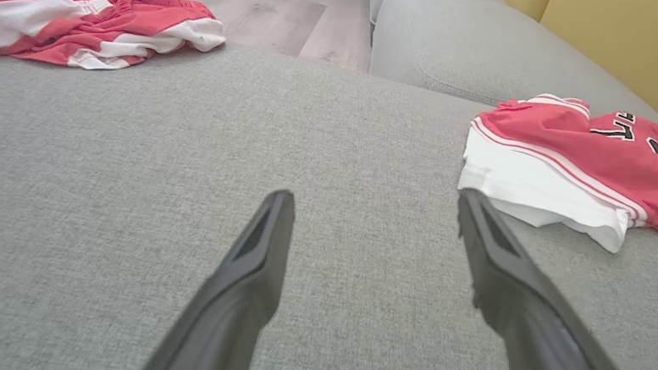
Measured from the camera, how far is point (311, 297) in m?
0.20

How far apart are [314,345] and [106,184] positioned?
0.468 ft

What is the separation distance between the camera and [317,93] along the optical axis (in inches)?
14.71

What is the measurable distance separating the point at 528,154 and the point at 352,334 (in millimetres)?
230

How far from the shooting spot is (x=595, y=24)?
1.12 m

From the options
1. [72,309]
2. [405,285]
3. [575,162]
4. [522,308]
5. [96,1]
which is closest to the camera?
[522,308]

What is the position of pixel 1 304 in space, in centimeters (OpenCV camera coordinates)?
(-13.1, 4.8, 17.8)

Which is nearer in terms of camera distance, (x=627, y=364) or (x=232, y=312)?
(x=232, y=312)

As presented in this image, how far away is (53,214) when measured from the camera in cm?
21.4

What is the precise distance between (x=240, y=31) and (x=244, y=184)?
1514mm

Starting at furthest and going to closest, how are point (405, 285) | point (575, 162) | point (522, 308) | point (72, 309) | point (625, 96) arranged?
1. point (625, 96)
2. point (575, 162)
3. point (405, 285)
4. point (72, 309)
5. point (522, 308)

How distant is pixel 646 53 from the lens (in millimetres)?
884

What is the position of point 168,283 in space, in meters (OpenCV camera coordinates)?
(-0.071, 0.044, 0.196)

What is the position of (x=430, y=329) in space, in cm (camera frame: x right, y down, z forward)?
(4.9, 7.0, 19.8)

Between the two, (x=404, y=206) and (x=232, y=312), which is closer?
(x=232, y=312)

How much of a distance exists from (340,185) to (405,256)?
64 millimetres

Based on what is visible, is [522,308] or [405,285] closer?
[522,308]

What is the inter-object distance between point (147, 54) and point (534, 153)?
1.128 feet

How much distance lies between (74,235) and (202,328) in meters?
0.17

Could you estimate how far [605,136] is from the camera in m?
0.31

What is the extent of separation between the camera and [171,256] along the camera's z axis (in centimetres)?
20.6

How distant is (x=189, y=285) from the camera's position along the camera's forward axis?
19.6 cm

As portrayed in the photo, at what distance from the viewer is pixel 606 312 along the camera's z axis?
22.2 centimetres
